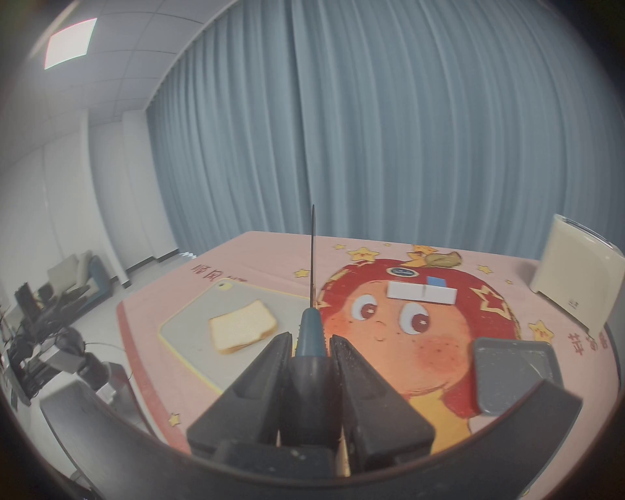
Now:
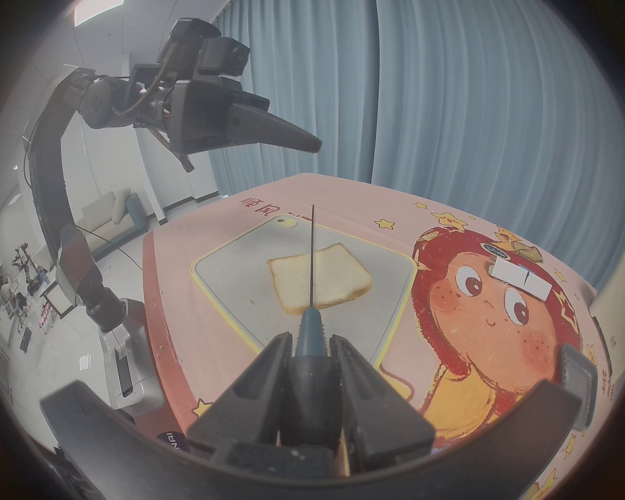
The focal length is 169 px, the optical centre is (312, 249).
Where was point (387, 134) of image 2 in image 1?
[319, 181]
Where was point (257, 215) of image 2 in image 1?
[205, 281]
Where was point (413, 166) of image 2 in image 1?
[346, 204]
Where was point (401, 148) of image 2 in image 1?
[333, 190]
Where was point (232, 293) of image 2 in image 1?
[187, 345]
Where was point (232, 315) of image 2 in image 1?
[187, 360]
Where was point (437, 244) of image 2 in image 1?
[342, 281]
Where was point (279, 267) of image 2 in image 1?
[216, 323]
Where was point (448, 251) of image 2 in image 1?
[351, 285]
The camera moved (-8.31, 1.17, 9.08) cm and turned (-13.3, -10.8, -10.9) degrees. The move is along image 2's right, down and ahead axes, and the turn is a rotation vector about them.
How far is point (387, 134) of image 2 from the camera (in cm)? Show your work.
Same point in image 1: (319, 181)
Lens distortion: too large to triangulate
Depth ≈ 72.8 cm
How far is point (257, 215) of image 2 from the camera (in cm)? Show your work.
Same point in image 1: (205, 281)
Lens distortion: too large to triangulate
Depth ≈ 33.5 cm
